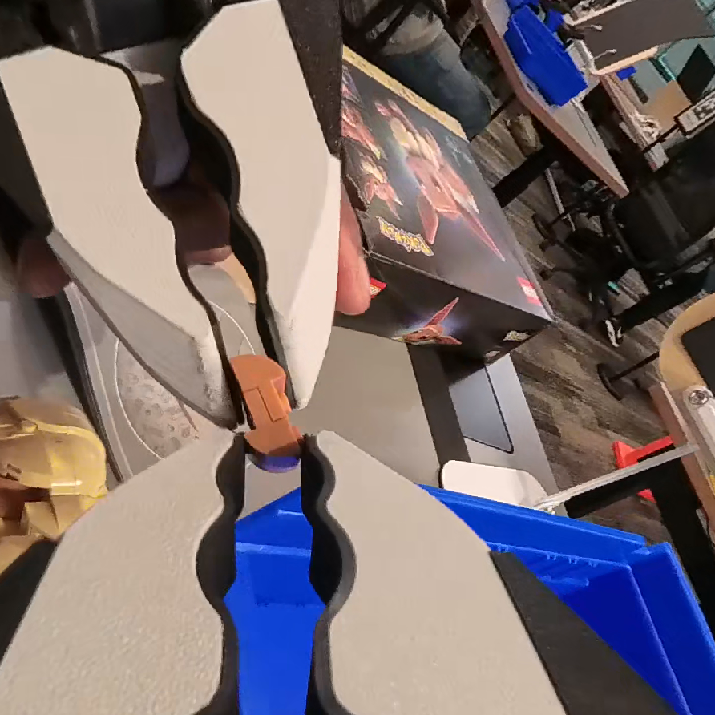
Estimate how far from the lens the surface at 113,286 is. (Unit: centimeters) That's 13.5 cm.
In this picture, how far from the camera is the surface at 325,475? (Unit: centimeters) 11.2 cm from the camera.
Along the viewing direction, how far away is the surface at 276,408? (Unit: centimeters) Estimated at 13.2 cm.
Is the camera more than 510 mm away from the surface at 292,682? no
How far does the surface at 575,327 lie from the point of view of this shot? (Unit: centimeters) The surface at 575,327 sits about 403.6 cm away.
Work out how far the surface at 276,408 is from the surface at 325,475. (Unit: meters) That's roughly 0.025 m.
